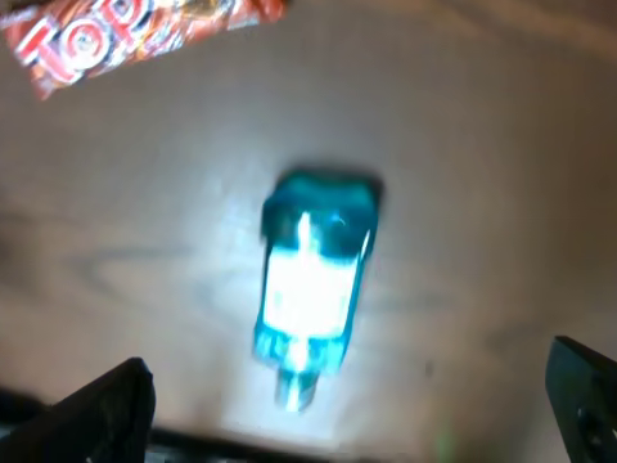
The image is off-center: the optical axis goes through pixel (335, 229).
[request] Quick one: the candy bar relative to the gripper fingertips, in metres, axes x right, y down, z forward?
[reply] (-0.151, -0.147, 0.146)
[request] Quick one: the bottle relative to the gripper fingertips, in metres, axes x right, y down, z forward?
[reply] (-0.009, -0.047, 0.175)
